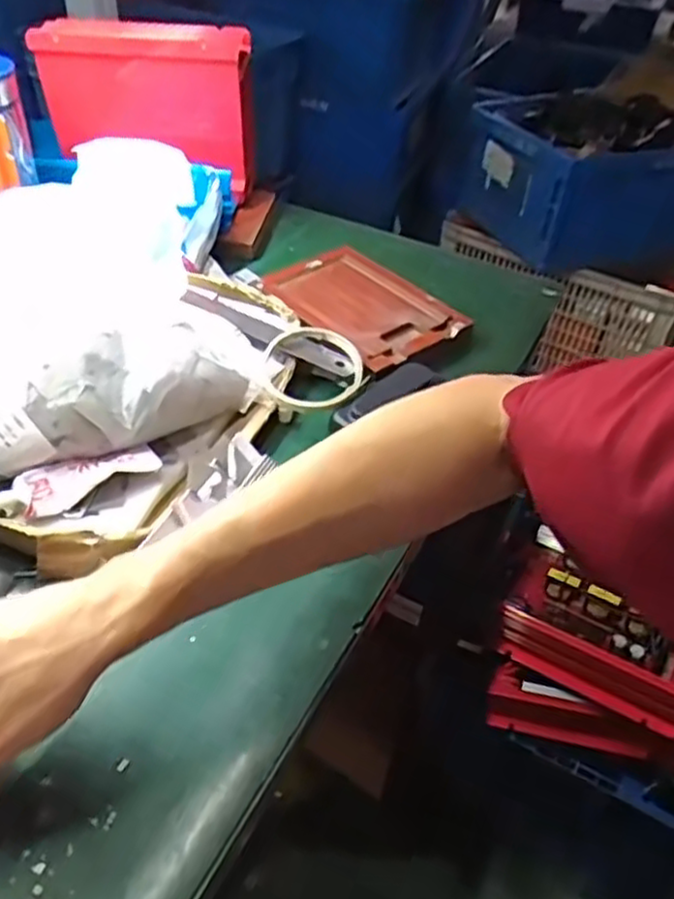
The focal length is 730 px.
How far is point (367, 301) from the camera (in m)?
0.664
